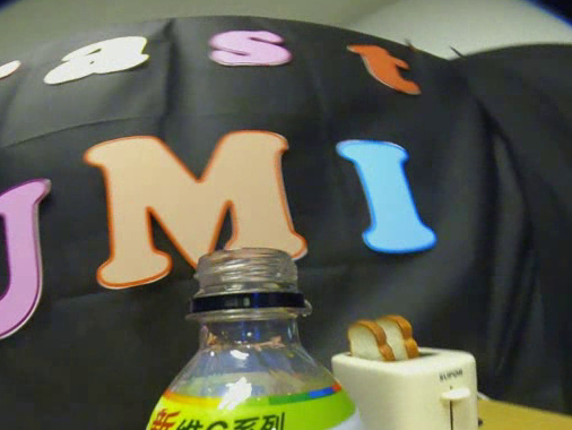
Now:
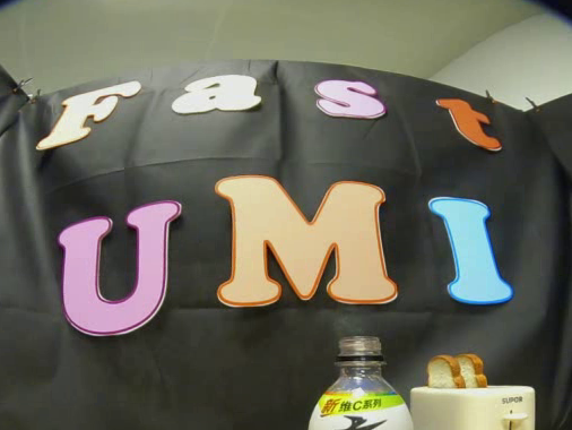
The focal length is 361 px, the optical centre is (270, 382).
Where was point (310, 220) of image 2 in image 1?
[199, 177]
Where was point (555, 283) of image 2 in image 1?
[483, 227]
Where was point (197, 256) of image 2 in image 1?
[71, 236]
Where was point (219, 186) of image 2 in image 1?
[91, 153]
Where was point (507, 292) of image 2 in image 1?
[429, 238]
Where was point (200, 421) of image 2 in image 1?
[106, 421]
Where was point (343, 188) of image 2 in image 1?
[237, 138]
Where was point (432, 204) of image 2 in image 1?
[341, 148]
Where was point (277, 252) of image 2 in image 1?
[162, 219]
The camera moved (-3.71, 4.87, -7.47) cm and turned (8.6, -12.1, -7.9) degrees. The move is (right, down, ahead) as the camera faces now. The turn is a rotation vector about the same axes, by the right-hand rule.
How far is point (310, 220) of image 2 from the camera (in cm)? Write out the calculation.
Same point in image 1: (199, 177)
Lens distortion: too large to triangulate
Depth by eye ~ 67.7 cm
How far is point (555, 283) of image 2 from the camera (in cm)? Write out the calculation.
Same point in image 1: (483, 227)
Lens distortion: too large to triangulate
Depth by eye ~ 68.1 cm
